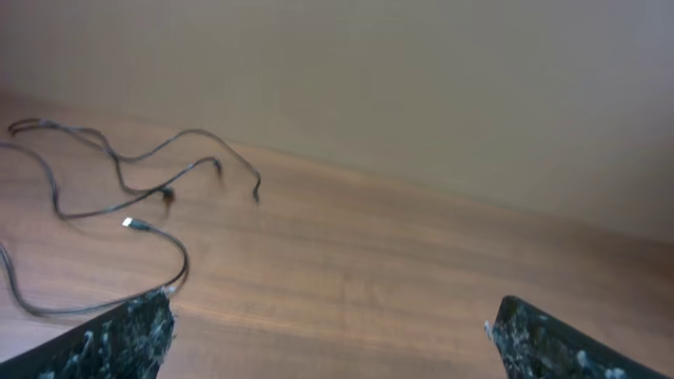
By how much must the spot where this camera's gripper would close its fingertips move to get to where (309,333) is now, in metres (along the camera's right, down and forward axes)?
(-0.028, 0.108, 0.243)

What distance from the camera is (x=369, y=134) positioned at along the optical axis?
2.100 feet

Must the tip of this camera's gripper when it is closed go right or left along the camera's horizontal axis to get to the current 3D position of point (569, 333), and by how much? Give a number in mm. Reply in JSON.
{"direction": "right", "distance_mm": 49}

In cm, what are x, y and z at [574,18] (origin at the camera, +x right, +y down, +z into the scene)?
(37.6, -27.4, 53.7)

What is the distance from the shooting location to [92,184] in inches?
17.14

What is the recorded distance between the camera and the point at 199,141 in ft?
1.998

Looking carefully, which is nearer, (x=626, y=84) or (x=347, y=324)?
(x=347, y=324)

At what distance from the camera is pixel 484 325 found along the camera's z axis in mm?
412

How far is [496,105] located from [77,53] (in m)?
0.722

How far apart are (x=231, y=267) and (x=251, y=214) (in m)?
0.106

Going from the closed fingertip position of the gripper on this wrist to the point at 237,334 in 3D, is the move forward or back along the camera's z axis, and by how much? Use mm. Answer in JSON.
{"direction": "forward", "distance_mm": 222}

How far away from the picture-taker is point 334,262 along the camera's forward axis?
17.21 inches

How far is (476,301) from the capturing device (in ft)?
1.461

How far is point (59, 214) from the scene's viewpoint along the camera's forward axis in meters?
0.380

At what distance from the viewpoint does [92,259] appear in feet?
1.120

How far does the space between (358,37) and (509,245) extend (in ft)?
1.429

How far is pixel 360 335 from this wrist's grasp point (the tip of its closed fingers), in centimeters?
28.3

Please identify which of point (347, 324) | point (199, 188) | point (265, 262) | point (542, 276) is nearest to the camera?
point (347, 324)

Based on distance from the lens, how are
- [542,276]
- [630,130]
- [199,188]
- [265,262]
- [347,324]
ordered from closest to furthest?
[347,324] < [265,262] < [199,188] < [542,276] < [630,130]

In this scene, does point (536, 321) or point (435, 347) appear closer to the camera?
point (536, 321)

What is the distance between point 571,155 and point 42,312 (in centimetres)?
81.9

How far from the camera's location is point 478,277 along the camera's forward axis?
49.0cm

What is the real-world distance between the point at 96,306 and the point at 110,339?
29.4cm

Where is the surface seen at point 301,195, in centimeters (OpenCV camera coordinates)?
(-5.8, 0.8, 55.0)

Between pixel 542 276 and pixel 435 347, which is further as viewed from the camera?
pixel 542 276

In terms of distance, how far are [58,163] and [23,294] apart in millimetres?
227

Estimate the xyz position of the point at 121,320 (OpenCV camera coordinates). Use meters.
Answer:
(-0.047, 0.029, 0.074)
